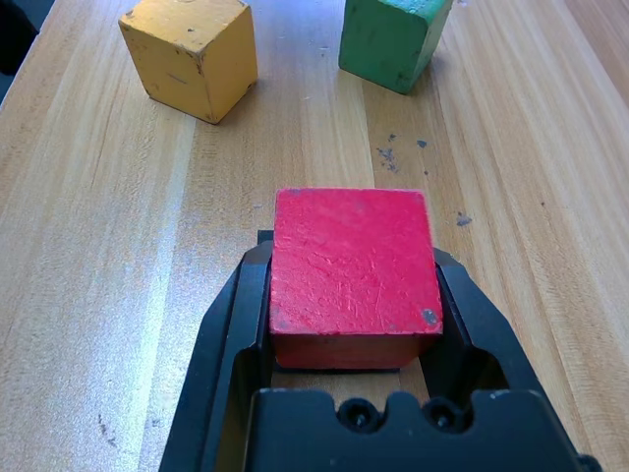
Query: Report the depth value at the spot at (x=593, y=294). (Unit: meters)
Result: Approximately 0.146 meters
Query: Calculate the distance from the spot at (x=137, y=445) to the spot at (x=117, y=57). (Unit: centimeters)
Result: Approximately 18.3 centimeters
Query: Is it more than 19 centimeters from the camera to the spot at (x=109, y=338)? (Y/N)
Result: N
